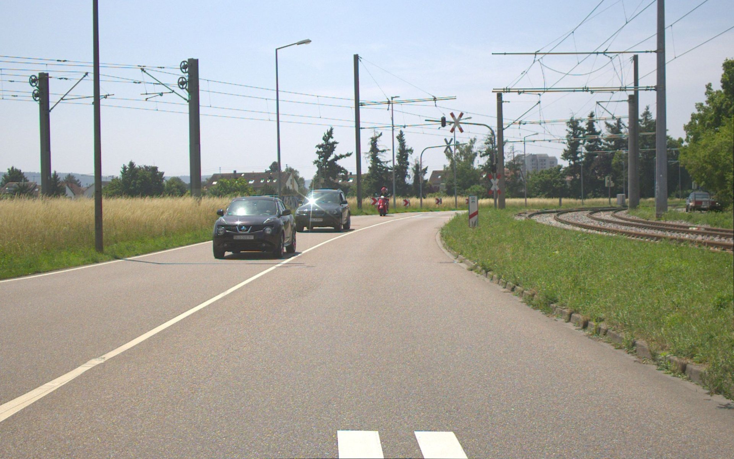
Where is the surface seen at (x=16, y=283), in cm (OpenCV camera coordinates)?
(-638, 107, 2402)

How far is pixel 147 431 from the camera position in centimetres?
884

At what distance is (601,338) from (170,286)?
10.5 metres

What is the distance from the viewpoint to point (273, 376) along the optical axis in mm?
11657

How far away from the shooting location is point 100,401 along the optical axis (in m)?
10.2

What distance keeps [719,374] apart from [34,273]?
60.8 feet

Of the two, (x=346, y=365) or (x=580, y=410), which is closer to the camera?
(x=580, y=410)

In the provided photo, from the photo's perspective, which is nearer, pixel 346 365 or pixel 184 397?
pixel 184 397

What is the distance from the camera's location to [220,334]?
50.3ft

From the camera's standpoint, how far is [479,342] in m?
14.7

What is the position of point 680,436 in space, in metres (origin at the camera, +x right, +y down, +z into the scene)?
(2.14, 1.42, 8.87)

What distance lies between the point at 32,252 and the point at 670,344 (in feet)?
72.8

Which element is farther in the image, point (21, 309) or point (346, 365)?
point (21, 309)

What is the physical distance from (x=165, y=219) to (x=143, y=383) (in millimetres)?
32791

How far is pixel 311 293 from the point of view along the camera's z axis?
21.6 m

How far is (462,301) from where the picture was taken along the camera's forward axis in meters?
20.2

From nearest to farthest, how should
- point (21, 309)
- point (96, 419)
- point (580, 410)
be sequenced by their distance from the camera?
point (96, 419) → point (580, 410) → point (21, 309)

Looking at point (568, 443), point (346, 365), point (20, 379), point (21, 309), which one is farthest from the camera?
point (21, 309)

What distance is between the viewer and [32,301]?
19.9 metres

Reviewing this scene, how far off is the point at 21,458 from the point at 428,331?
8.38 metres

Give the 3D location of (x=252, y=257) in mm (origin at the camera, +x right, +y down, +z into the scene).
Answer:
(-2885, 833, 33831)

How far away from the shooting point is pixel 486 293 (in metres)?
21.9

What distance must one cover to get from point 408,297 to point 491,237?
15055mm
